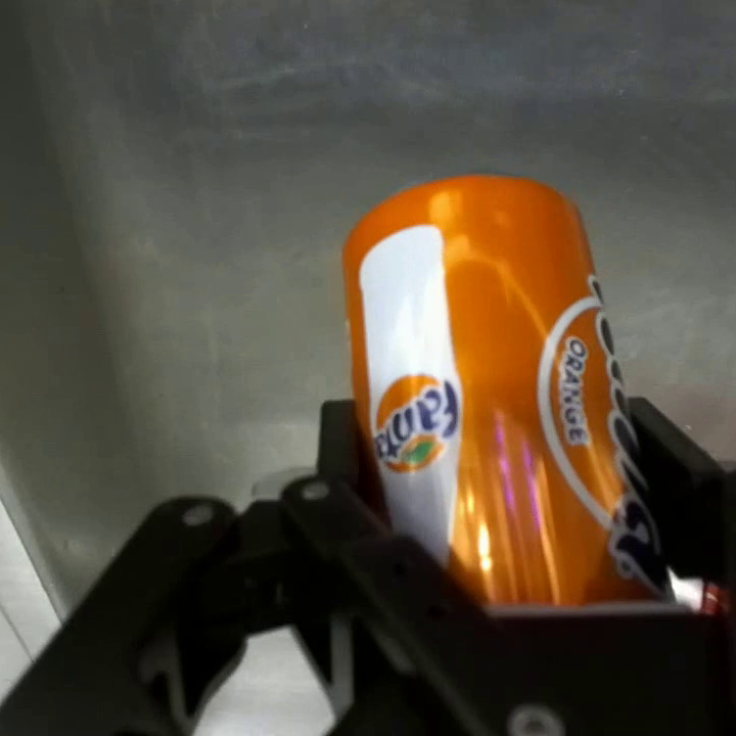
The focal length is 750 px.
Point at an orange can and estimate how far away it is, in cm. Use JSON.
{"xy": [496, 318], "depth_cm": 14.0}
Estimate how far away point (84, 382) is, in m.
0.306
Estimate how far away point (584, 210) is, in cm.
30.9
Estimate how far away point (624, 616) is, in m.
0.094
